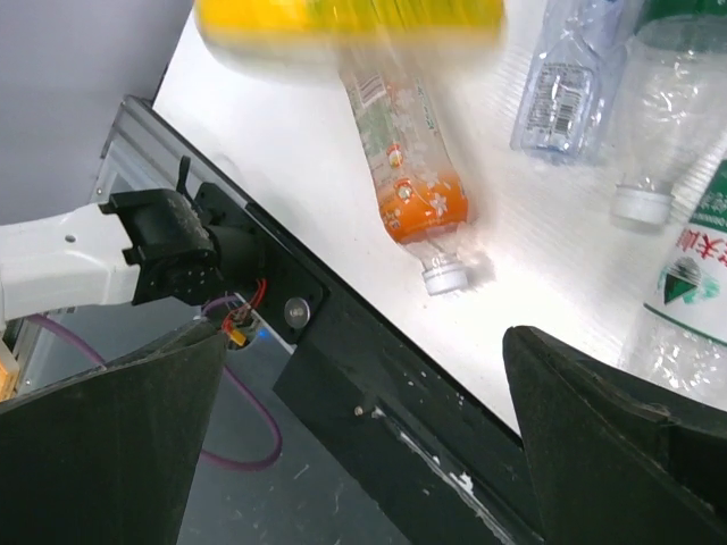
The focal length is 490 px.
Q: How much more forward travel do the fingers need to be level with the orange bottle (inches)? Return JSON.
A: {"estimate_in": 6.8}
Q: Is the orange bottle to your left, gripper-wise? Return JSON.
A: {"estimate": false}
